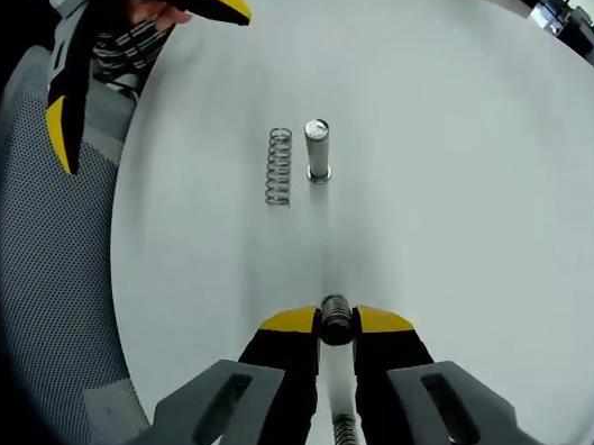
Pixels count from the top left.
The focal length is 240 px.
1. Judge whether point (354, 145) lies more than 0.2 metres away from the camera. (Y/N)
N
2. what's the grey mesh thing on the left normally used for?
It looks like a chair, which is used for sitting on.
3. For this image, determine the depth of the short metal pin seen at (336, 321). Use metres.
0.102 metres
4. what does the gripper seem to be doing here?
Handling small metal parts
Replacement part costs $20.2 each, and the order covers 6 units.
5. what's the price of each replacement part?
Each replacement part costs $20.2.
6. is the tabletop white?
Yes, the tabletop is white.
